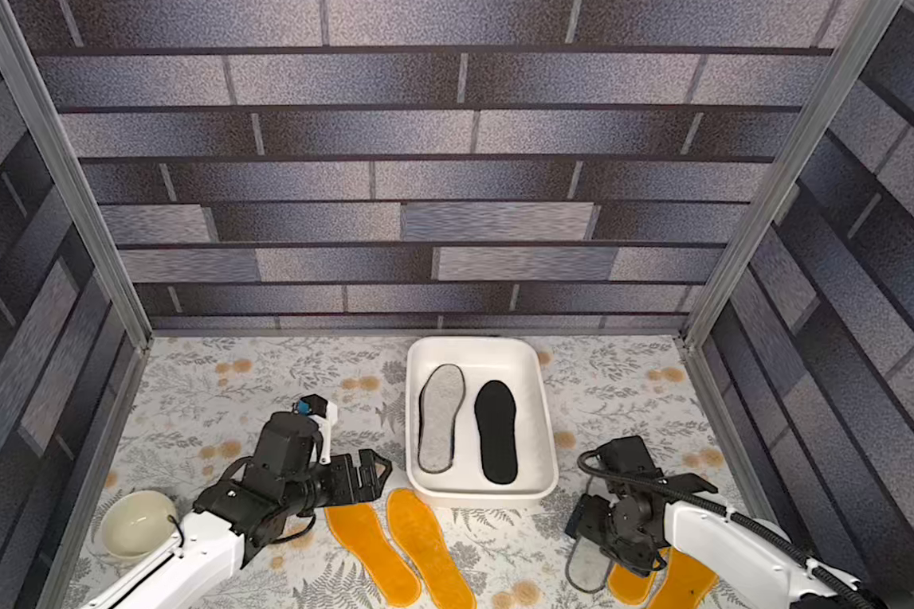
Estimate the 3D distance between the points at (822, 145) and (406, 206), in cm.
67.1
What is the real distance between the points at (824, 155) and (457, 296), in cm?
64.3
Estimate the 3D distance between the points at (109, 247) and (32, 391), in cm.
32.6
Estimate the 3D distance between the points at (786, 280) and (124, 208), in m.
1.167
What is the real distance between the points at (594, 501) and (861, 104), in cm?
69.3
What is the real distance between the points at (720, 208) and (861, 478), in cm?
51.1
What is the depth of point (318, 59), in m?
0.861
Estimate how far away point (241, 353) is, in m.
1.206
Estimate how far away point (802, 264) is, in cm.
95.4
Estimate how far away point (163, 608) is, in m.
0.491
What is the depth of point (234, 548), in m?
0.560
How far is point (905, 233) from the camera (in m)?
0.756
